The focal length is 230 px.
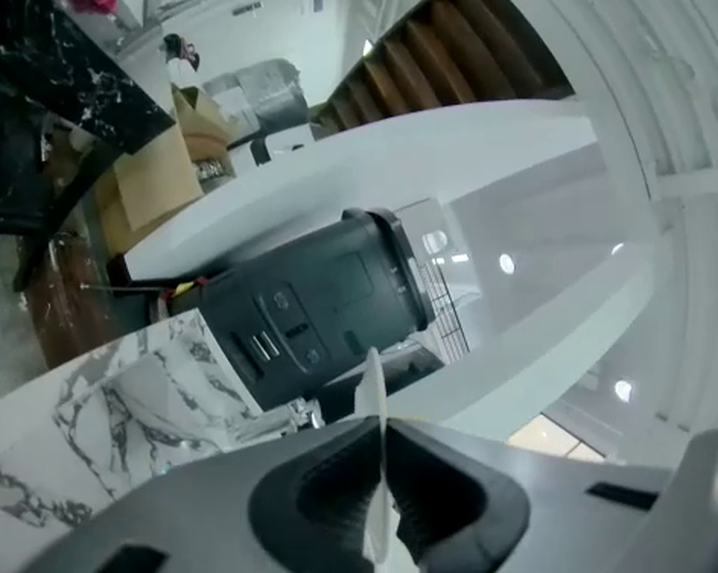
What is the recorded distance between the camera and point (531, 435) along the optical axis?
4271 millimetres

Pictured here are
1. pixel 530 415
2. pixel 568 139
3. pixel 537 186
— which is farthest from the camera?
pixel 537 186

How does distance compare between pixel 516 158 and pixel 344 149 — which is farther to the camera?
pixel 516 158

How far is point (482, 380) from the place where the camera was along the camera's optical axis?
57.8 centimetres

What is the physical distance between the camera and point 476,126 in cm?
70.5

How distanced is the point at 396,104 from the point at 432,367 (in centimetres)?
214.7

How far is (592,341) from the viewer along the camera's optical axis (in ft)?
1.794

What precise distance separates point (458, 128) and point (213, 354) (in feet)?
3.194

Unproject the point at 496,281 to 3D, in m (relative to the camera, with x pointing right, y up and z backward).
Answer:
(3.417, 0.159, -5.126)

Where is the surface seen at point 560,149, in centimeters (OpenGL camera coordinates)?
(193.9, 142.0, -161.0)

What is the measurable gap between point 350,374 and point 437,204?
1.719m

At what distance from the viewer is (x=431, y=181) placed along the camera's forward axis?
4.710ft

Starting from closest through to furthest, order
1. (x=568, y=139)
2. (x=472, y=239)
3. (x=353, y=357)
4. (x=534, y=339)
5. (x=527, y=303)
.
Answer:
(x=534, y=339)
(x=353, y=357)
(x=568, y=139)
(x=527, y=303)
(x=472, y=239)

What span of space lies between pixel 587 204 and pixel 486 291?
10.167 feet

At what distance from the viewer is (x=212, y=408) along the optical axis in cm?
32.4

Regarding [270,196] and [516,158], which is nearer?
[270,196]

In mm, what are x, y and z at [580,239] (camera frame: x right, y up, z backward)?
(4216, 1014, -3258)

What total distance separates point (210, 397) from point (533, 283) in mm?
5733

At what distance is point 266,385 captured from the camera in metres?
0.790

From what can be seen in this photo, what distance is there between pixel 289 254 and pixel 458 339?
20.582ft

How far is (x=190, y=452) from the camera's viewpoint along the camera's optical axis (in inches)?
11.09

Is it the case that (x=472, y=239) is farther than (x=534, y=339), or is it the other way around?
(x=472, y=239)

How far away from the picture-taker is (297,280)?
76.3 centimetres
